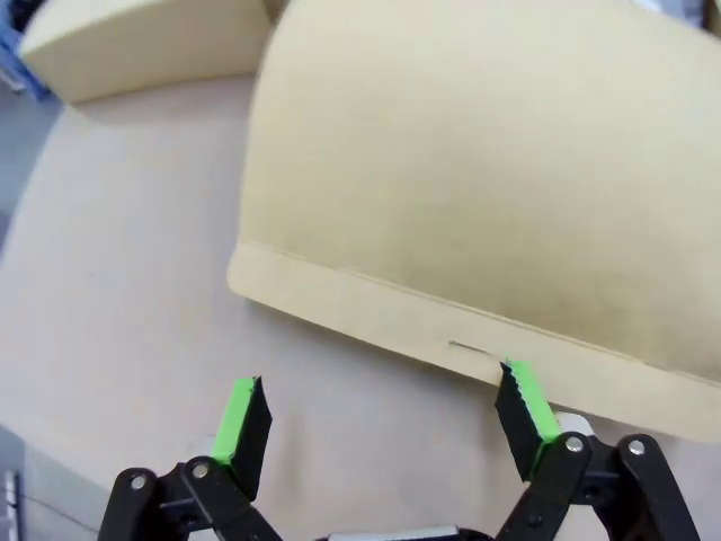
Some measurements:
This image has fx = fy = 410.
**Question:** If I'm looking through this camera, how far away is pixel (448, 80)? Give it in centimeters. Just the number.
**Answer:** 13.6

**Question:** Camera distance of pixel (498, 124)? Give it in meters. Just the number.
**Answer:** 0.129

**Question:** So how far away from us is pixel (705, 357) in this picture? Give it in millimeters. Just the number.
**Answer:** 101

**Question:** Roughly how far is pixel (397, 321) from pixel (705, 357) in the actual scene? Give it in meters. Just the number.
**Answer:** 0.112

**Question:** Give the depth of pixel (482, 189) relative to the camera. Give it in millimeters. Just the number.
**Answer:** 130

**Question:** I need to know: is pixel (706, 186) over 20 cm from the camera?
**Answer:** nope

